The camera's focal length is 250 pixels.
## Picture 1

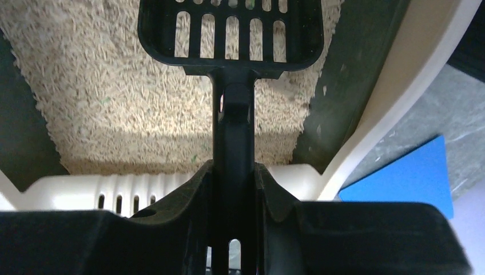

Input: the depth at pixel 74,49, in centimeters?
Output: 16.6
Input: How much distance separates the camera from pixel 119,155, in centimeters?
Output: 22.6
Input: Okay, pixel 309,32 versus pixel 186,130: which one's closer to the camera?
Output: pixel 309,32
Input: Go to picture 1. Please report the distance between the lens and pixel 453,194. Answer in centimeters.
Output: 44.5
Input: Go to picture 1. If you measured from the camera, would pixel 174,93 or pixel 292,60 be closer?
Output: pixel 292,60
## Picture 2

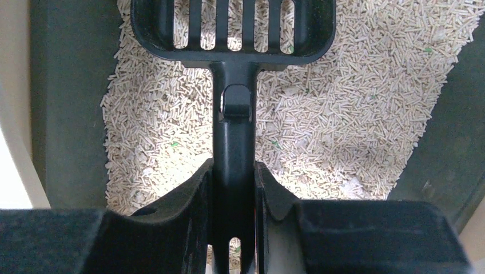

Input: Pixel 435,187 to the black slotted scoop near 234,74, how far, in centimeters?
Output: 16.1
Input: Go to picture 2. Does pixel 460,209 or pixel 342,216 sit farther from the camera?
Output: pixel 460,209
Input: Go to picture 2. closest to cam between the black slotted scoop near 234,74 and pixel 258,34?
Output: black slotted scoop near 234,74
